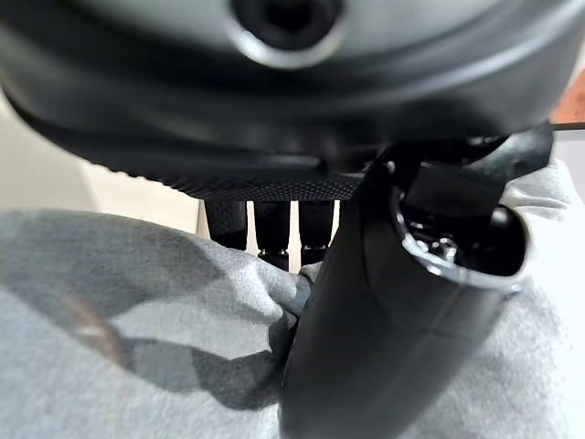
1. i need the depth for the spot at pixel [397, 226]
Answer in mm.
66 mm
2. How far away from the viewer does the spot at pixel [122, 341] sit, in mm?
99 mm
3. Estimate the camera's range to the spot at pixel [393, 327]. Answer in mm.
80 mm
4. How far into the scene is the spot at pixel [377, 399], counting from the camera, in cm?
9.3 cm
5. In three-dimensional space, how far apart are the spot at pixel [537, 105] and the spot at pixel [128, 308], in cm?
13.3 cm
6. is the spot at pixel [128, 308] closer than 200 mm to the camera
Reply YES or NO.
YES
